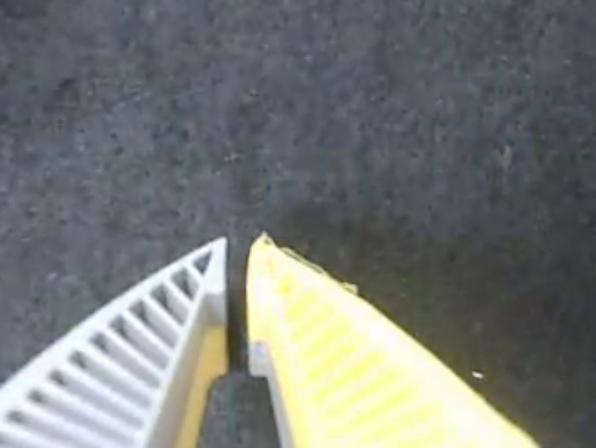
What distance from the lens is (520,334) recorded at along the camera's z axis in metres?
0.136

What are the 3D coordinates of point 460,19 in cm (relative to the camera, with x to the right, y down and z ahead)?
(2.7, -3.4, 13.5)

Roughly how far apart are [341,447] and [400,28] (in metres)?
0.072

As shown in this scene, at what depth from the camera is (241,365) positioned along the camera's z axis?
0.440 feet

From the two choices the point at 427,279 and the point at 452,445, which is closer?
the point at 452,445

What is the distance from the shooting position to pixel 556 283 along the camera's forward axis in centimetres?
13.5

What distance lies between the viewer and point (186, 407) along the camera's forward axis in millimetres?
104

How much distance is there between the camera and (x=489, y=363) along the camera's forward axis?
135 mm

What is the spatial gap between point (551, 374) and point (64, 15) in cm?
10.0

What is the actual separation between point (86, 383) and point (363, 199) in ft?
0.190

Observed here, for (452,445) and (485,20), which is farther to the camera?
(485,20)

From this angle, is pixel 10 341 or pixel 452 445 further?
pixel 10 341

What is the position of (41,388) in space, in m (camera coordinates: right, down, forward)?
(-0.029, 0.018, 0.095)

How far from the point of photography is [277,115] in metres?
0.137

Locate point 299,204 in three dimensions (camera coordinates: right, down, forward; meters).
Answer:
(0.000, -0.003, 0.138)

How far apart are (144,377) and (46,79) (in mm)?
64

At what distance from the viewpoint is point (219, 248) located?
12.5 cm

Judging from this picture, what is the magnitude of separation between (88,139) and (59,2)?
0.024m

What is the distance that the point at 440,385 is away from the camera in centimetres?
9.6

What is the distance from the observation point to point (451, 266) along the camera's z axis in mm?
136
